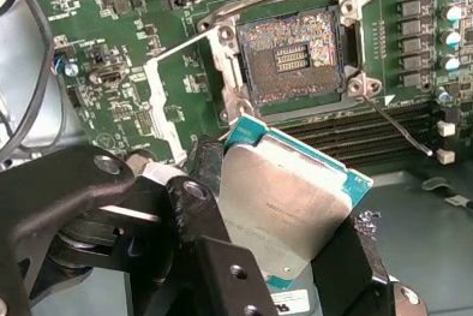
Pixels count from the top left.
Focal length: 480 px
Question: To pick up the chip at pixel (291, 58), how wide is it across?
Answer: roughly 5.6 cm

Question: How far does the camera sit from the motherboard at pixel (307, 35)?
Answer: roughly 27.7 cm

